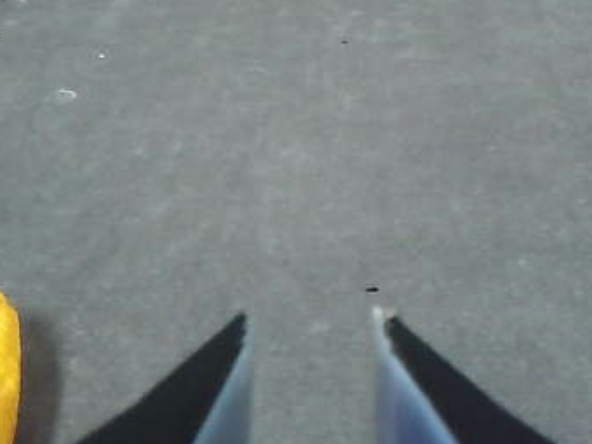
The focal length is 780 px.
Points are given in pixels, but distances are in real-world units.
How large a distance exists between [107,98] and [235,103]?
0.072 meters

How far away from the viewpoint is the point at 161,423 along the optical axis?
9.2 centimetres

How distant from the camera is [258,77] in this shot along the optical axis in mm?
466

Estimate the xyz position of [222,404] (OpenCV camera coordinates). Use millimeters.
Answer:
(-9, 22, 99)

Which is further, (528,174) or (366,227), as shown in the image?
(528,174)

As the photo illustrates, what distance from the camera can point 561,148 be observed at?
0.407 m

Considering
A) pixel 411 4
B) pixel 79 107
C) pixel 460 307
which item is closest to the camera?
pixel 460 307

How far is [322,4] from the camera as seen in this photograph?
561 millimetres

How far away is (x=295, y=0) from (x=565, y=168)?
10.22 inches

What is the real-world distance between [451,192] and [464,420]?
287 millimetres

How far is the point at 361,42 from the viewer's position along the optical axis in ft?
1.670

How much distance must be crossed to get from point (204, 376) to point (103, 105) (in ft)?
1.161

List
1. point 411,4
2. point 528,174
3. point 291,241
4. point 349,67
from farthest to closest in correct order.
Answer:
1. point 411,4
2. point 349,67
3. point 528,174
4. point 291,241

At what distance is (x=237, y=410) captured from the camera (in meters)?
0.112

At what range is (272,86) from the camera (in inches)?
18.05

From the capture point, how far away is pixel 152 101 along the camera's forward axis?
439 mm

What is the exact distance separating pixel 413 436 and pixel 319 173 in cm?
28.7

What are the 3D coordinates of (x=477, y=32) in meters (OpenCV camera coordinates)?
(0.124, -0.129, 0.525)

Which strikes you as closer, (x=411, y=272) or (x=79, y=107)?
(x=411, y=272)

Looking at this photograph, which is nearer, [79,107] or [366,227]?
[366,227]

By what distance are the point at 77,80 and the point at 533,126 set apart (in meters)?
0.261

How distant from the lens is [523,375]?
0.283 meters

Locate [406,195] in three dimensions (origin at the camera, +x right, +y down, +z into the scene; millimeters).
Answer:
(53, -12, 372)
